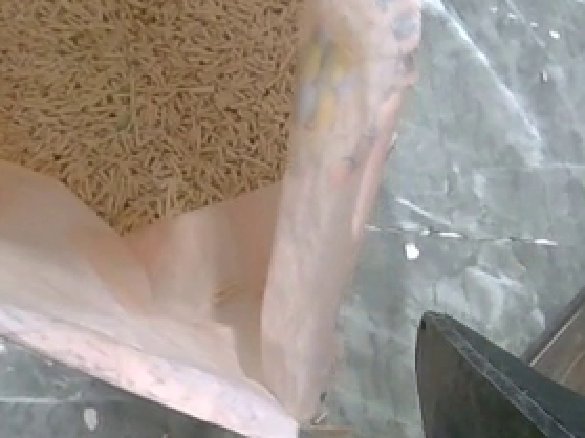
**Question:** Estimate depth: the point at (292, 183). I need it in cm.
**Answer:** Close to 16 cm.

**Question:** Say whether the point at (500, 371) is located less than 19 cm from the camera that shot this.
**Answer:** yes

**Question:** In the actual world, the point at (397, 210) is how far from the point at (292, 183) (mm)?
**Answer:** Around 189 mm, point to point.

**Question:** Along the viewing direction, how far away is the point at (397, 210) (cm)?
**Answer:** The camera is 35 cm from the point at (397, 210).

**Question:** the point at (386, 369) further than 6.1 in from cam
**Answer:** yes

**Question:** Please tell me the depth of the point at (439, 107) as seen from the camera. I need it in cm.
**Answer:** 36 cm from the camera.

